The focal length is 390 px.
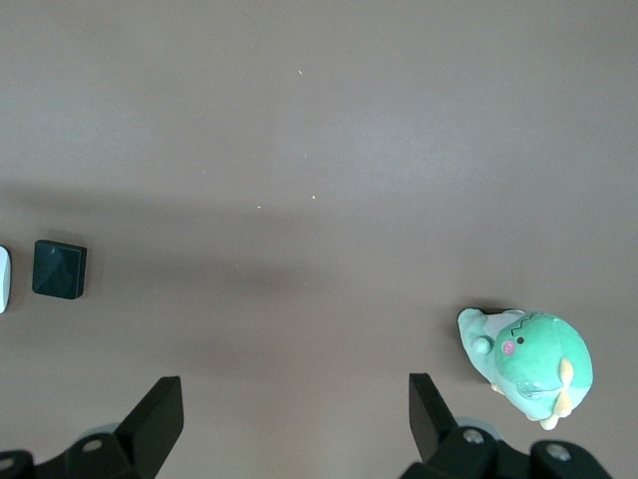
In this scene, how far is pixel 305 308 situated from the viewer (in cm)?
60.4

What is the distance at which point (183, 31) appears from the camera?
54.4 centimetres

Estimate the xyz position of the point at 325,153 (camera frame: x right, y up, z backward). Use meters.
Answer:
(0.006, 0.128, -0.565)

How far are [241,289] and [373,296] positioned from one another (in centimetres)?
20.5

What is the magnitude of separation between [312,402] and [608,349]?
1.561ft

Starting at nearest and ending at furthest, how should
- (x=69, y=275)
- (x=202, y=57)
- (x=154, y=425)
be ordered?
(x=154, y=425)
(x=202, y=57)
(x=69, y=275)

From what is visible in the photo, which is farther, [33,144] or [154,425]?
[33,144]

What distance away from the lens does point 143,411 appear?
120 millimetres

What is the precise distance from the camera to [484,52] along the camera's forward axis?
1.758 ft

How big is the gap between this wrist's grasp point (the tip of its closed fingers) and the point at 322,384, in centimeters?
49.2

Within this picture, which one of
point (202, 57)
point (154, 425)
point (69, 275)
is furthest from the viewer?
point (69, 275)

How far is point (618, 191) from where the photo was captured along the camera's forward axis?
56.1 centimetres

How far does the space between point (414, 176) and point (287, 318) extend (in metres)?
0.29

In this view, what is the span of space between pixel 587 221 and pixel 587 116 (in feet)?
0.50

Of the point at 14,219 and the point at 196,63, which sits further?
the point at 14,219

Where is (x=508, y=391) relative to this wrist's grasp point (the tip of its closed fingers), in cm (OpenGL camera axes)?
(23.8, -12.2, -29.9)

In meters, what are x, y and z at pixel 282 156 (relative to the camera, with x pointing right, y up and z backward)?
(-0.057, 0.125, -0.567)

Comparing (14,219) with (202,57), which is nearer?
(202,57)

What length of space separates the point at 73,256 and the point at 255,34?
0.43 meters

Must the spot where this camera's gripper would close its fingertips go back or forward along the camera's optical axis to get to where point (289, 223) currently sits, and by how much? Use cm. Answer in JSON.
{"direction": "forward", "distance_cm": 41.9}

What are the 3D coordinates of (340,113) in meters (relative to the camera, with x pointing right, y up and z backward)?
(0.027, 0.184, -0.555)

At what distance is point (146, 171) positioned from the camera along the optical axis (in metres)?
0.58

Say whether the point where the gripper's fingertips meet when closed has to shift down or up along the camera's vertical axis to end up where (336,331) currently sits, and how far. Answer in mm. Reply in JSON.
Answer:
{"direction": "down", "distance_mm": 83}

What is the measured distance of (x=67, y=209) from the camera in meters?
0.59

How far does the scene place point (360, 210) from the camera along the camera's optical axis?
0.58 metres

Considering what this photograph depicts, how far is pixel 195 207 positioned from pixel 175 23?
0.26 meters

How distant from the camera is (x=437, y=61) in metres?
0.54
